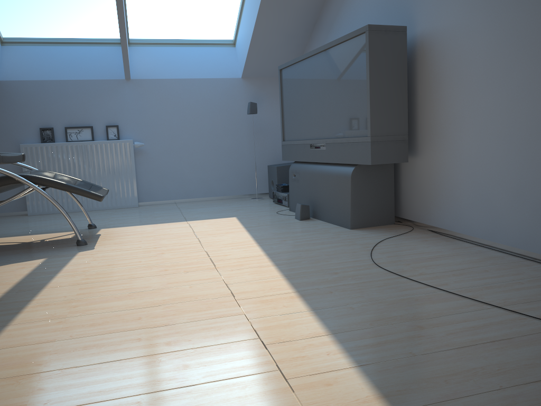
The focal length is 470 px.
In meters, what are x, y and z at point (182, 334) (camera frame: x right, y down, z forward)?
(-0.32, 0.48, 1.72)

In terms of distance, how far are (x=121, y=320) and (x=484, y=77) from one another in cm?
235

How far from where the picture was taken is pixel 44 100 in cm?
529

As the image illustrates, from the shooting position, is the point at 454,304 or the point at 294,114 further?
the point at 294,114

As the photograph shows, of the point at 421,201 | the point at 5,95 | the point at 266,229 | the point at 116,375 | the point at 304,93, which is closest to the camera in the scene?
the point at 116,375

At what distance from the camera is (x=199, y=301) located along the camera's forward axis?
6.81ft

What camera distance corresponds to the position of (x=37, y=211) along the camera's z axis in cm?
528

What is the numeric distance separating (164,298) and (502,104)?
2084 mm

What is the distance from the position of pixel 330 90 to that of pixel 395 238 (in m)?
1.34

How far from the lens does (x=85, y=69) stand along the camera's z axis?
543 centimetres

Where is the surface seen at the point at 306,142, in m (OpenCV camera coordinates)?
(0.32, -0.55, 4.27)

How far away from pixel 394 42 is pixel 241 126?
9.61 feet

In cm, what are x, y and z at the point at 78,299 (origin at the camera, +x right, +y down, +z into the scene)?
(-90, 45, 219)

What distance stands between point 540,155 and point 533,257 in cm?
54

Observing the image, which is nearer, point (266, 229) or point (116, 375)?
point (116, 375)

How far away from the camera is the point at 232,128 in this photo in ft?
19.3

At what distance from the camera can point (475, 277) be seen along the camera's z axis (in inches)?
88.0

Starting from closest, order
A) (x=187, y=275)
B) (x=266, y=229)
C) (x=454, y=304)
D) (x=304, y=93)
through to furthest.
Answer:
(x=454, y=304) < (x=187, y=275) < (x=266, y=229) < (x=304, y=93)

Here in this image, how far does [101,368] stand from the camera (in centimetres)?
148

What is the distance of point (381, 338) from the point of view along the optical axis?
63.3 inches

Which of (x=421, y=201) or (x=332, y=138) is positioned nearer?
(x=421, y=201)

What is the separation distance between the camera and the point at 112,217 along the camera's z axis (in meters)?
4.86

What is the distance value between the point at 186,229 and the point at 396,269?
1997 millimetres
